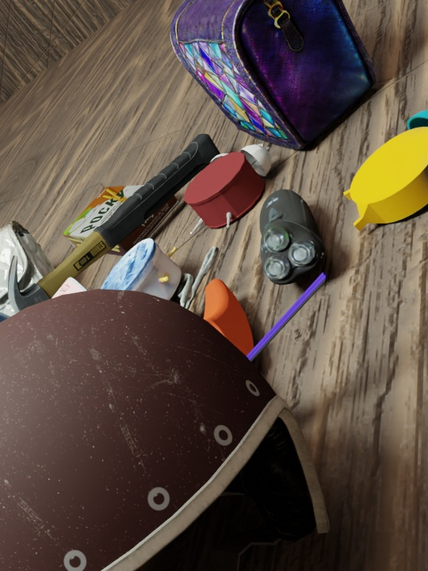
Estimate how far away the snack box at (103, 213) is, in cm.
101.5
